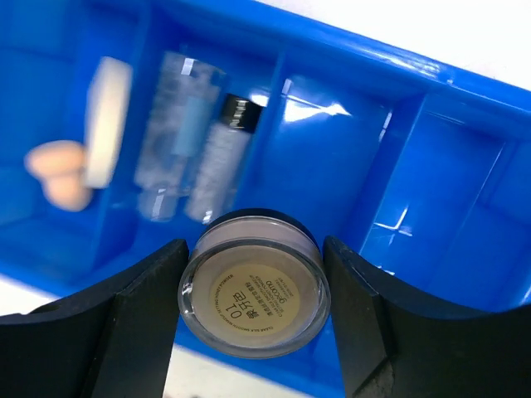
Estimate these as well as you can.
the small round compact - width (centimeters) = 5.5
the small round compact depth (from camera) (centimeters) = 12.1
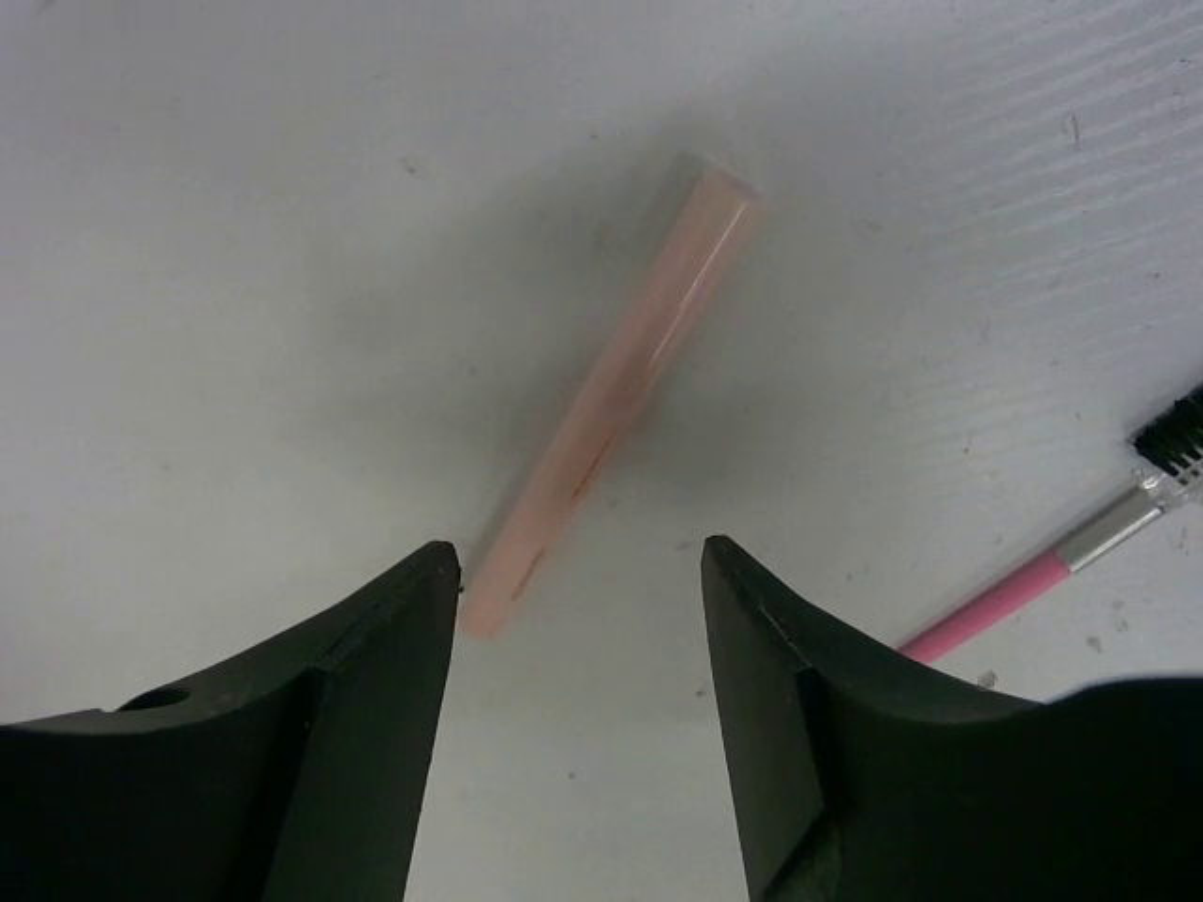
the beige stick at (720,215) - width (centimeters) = 1.3
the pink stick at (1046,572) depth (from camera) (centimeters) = 15.5
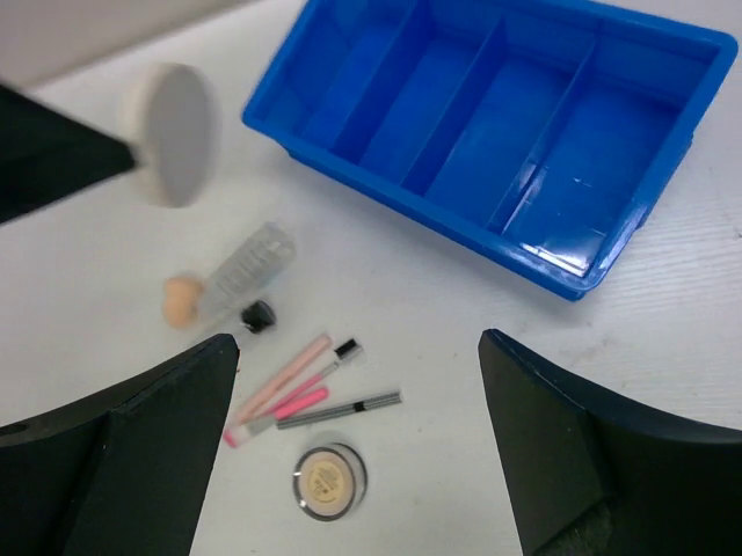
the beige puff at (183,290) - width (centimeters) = 3.3
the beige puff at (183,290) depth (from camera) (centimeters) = 48.7
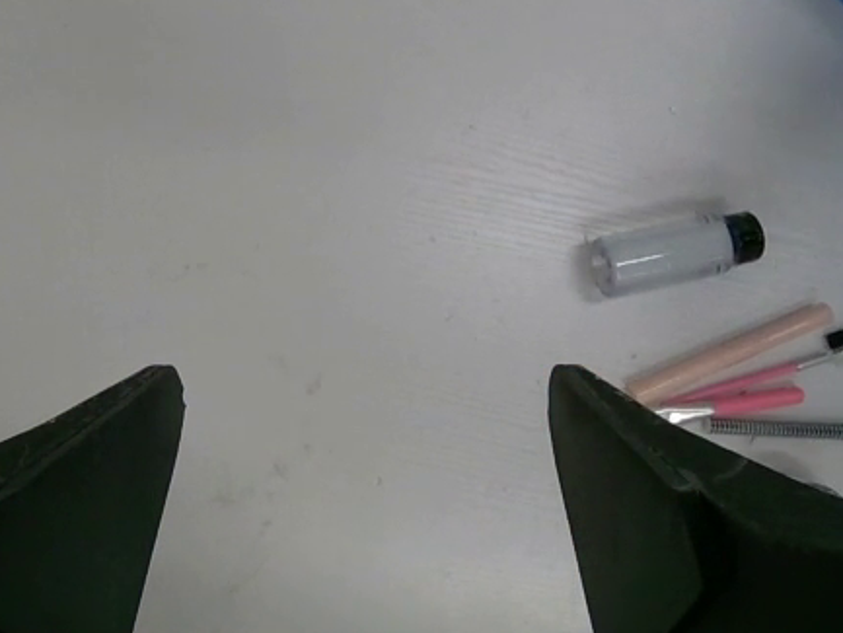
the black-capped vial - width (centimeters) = 3.2
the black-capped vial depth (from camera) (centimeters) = 41.7
